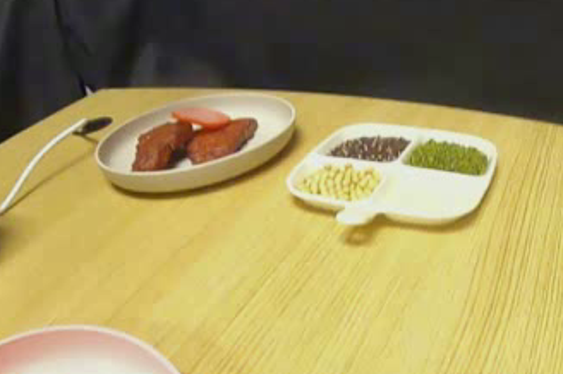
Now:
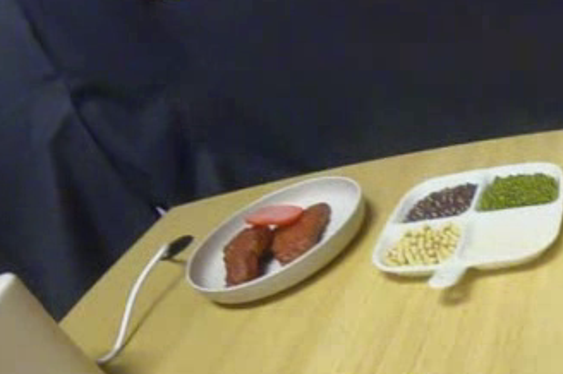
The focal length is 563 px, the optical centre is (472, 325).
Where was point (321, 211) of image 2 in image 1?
[248, 125]
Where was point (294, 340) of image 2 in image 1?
[183, 240]
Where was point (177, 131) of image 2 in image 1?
[135, 19]
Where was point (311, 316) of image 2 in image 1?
[208, 221]
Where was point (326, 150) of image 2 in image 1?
[271, 73]
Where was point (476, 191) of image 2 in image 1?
[407, 146]
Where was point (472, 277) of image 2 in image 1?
[380, 223]
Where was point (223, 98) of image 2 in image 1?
out of view
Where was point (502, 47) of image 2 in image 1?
[484, 24]
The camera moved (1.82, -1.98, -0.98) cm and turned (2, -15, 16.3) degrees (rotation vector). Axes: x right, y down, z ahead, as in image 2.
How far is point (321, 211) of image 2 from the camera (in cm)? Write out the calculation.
Same point in image 1: (248, 125)
Lens distortion: too large to triangulate
Estimated depth ≈ 57.3 cm
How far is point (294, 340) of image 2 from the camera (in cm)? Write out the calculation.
Same point in image 1: (183, 240)
Lens distortion: too large to triangulate
Estimated depth ≈ 43.1 cm
